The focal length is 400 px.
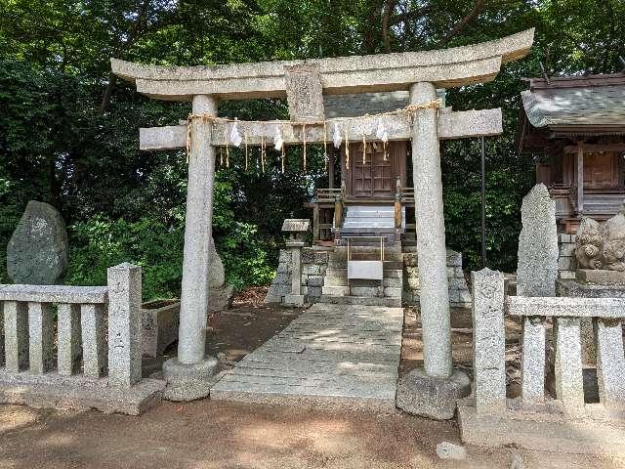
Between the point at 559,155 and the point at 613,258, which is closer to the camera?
the point at 613,258

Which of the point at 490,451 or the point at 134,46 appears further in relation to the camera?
the point at 134,46

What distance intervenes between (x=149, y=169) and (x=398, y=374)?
1219cm

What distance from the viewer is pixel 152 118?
1333 centimetres

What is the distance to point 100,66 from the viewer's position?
45.4ft

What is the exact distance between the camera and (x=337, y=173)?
16109mm

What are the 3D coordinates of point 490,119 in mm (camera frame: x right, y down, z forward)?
(1721, -1108, 3850)

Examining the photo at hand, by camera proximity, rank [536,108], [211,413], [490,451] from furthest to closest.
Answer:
[536,108], [211,413], [490,451]

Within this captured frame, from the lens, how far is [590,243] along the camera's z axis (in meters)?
6.08

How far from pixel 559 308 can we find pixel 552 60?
56.4 ft

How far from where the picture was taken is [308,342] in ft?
19.7

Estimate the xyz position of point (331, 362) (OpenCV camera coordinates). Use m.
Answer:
(0.24, 1.61, 5.02)

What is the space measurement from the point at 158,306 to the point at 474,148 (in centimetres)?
1479

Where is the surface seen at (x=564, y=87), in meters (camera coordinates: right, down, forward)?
(8.10, -4.71, 12.79)

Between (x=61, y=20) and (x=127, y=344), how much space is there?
13.0 m

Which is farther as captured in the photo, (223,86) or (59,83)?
(59,83)

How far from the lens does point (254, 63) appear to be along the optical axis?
170 inches

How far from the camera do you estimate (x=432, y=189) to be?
3965 mm

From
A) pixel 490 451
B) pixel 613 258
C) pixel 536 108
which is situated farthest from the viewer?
pixel 536 108

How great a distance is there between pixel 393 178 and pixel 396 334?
8.20 meters

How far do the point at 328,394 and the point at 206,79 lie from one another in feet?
11.8

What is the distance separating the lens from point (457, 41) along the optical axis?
15219 millimetres

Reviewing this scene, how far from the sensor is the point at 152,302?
248 inches
